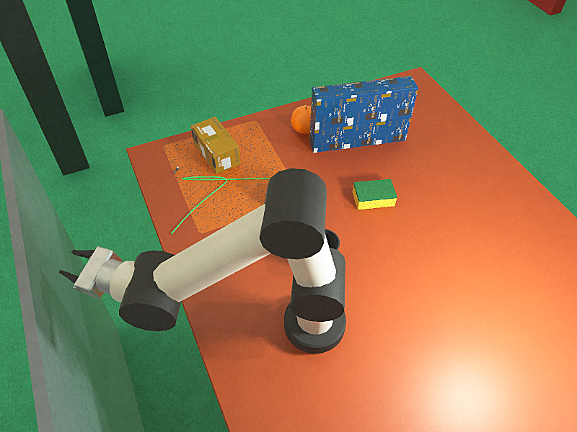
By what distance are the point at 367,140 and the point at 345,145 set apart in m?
0.063

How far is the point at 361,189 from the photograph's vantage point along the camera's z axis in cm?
132.1

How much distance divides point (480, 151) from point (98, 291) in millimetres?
1080

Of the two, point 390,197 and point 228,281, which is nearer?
point 228,281

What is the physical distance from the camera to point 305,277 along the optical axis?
35.60 inches

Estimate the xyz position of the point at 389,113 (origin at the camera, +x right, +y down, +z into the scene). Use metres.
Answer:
(0.271, -0.277, 1.398)

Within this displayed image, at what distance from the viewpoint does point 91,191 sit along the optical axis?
8.469ft

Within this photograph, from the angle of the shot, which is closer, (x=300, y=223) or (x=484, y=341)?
(x=300, y=223)

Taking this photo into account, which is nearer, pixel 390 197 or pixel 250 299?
pixel 250 299

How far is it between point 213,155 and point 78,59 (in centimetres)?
240.3

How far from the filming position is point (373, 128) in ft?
4.691

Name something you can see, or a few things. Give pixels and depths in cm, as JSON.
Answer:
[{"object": "box", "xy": [361, 113], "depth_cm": 137.9}]

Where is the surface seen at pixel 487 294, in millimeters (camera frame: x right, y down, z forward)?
(449, 177, 1171)

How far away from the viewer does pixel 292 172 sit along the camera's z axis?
823 millimetres

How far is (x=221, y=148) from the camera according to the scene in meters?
1.366

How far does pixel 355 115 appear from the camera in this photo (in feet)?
4.529

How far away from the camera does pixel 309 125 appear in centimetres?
145.7

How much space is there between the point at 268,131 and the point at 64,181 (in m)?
1.543
